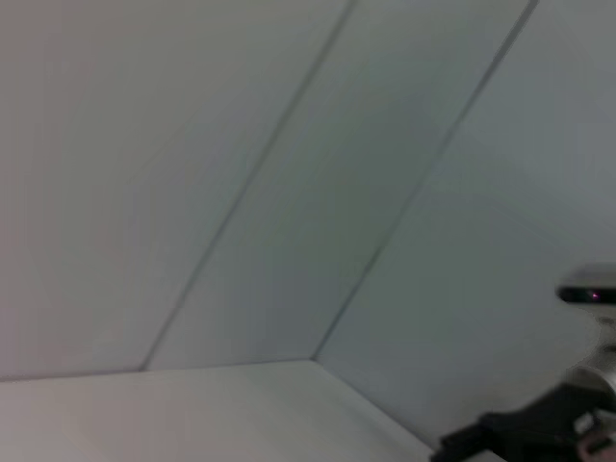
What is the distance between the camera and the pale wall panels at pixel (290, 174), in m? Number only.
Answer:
0.658
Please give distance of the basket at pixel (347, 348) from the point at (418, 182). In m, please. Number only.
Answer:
Not in the image
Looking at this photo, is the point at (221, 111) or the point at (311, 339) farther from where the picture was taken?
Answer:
point at (311, 339)
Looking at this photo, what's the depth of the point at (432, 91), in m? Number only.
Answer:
0.805
